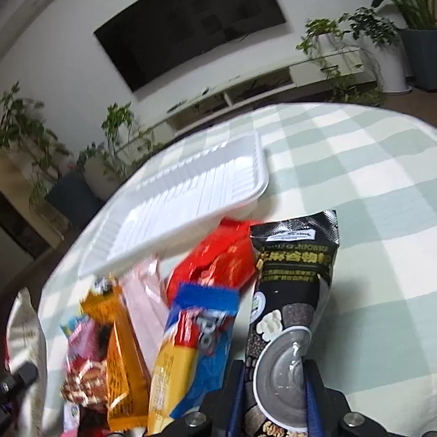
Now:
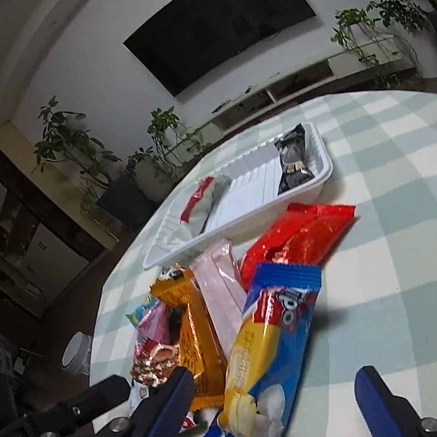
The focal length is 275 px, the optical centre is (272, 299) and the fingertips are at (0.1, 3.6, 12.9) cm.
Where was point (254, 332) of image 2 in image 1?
[173, 355]
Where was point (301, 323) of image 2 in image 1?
[220, 346]
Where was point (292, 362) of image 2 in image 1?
[211, 385]
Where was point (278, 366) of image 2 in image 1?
[198, 389]
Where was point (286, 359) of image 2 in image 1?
[206, 382]
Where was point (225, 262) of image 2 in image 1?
[151, 281]
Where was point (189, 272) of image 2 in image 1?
[118, 288]
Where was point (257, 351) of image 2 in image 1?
[176, 374]
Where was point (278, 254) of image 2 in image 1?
[204, 274]
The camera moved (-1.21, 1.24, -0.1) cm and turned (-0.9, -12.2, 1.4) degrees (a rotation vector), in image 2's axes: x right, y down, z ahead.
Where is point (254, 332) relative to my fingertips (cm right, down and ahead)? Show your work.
Same point in image 1: (173, 355)
Lens distortion: too large to triangulate
Depth ≈ 15.9 cm
Right of the camera = (x - centre x) × depth / focal length = (254 - 272) × 15.9 / 275 = -1.0 cm
Down from the camera = (y - centre y) × depth / focal length = (332 - 299) × 15.9 / 275 = 1.9 cm
Offset = (right, down, depth) - fingertips = (-1.0, 1.9, 15.9) - (0.1, 3.6, 12.9) = (-1.1, -1.7, 3.0) cm
If I closed now, would that point be between the fingertips? no
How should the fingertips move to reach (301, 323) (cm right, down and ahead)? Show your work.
Same point in image 1: (220, 346)
Lens distortion: small
With the camera's turn undone = (220, 346) rotated by (0.9, 12.2, -1.4) degrees = (280, 341)
Shift in x = 280 - 301 = -21 px
Pixels from centre = 280 - 272 = 8 px
Depth = (focal length × move right - pixels from centre × move ahead) / shift = (275 × (-1.21) - 8 × (-0.1)) / (-21) = (-332.75 - (-0.8)) / (-21) = -331.95 / (-21) = 15.8 cm
Right of the camera = (x - centre x) × depth / focal length = (301 - 272) × 15.8 / 275 = 1.7 cm
Down from the camera = (y - centre y) × depth / focal length = (323 - 299) × 15.8 / 275 = 1.4 cm
Offset = (right, down, depth) - fingertips = (1.7, 1.4, 15.8) - (0.1, 3.6, 12.9) = (1.6, -2.2, 2.9) cm
If I closed now, would that point be between the fingertips? no
